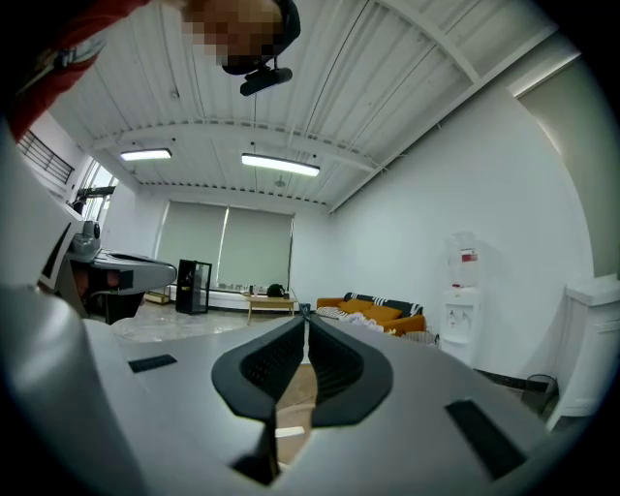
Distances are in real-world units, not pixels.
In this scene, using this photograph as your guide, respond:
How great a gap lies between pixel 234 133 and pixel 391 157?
222.8 cm

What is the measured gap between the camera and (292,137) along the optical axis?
166.0 centimetres

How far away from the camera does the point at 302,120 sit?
156.2 centimetres

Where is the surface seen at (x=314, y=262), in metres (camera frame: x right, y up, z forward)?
(0.119, -0.401, 3.647)

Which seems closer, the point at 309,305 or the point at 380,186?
the point at 380,186

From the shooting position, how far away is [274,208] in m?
3.595

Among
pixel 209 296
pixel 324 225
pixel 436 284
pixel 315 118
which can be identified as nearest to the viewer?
pixel 436 284

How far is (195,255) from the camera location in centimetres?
300.3

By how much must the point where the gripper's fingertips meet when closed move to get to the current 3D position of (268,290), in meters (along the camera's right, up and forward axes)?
(-0.931, -0.961, 3.121)

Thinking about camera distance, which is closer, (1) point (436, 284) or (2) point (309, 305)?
(1) point (436, 284)

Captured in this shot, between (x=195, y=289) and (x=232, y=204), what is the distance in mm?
2122

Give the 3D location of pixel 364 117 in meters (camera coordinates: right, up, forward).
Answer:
(0.696, 1.623, 1.433)

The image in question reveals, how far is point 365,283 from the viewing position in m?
2.403

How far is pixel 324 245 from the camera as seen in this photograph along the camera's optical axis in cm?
376.7

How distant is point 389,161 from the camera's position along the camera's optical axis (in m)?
1.853

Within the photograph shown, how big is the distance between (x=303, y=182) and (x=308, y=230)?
3.984ft

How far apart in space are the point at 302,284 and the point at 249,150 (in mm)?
3003

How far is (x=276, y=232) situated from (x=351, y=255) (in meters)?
1.921

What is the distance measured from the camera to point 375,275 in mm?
2195

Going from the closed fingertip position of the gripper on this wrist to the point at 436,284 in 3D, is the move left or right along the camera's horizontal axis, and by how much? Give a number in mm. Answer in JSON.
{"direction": "right", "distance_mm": 1360}

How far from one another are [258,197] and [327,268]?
99.58 inches

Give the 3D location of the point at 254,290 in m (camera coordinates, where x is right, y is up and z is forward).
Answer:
(-1.314, -1.048, 3.283)

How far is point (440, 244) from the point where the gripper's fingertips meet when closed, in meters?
1.816

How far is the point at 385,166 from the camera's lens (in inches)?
83.85

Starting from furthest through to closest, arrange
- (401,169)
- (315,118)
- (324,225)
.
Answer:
(324,225)
(401,169)
(315,118)

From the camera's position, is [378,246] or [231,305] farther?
[231,305]

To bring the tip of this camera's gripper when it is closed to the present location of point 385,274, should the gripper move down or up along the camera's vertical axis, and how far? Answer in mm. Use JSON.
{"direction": "down", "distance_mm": 370}
